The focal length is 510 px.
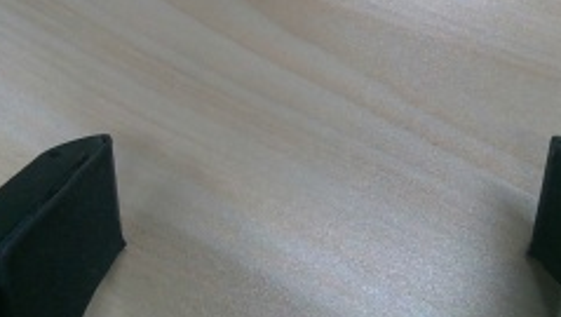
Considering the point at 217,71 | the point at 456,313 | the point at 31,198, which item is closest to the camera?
the point at 31,198

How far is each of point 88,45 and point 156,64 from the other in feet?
0.06

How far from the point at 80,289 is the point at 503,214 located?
82 millimetres

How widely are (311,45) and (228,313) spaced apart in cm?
6.5

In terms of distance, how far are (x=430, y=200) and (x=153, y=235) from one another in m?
0.06

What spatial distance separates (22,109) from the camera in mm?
118

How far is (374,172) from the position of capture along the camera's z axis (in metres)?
0.11

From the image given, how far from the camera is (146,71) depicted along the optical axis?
0.399 ft

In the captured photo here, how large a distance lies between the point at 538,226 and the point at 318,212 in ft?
0.14

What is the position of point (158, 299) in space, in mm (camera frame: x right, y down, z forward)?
(-24, 27, 101)

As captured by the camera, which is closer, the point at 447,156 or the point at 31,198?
the point at 31,198

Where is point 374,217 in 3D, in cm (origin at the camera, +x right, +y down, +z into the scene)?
(1.9, 1.2, 10.7)

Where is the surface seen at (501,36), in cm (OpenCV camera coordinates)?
(5.5, -3.0, 12.5)

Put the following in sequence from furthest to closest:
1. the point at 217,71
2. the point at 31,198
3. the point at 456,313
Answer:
the point at 217,71 > the point at 456,313 > the point at 31,198

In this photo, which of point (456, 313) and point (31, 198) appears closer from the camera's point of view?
point (31, 198)

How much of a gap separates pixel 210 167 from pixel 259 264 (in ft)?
0.08

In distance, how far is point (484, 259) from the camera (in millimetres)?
104

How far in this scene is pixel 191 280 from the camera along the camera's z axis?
0.10 metres

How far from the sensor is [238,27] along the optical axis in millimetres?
127

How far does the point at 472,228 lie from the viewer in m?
0.11

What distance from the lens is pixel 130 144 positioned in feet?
0.37

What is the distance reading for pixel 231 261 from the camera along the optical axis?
104mm

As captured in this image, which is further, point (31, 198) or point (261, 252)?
point (261, 252)
